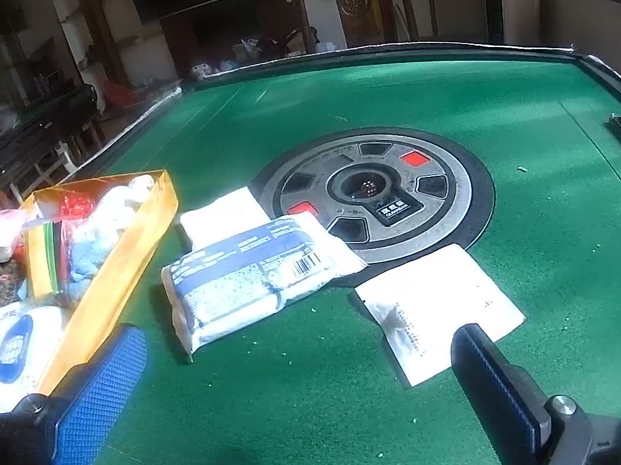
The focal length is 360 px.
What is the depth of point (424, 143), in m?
0.346
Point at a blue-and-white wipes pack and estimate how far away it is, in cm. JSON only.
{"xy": [257, 280], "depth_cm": 22.3}
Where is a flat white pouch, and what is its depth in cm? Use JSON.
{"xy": [439, 314], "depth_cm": 19.2}
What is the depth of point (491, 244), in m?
0.226
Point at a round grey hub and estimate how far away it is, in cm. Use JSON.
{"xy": [374, 193], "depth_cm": 30.1}
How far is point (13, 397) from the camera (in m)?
0.174
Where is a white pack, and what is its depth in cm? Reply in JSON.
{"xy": [222, 217], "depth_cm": 31.2}
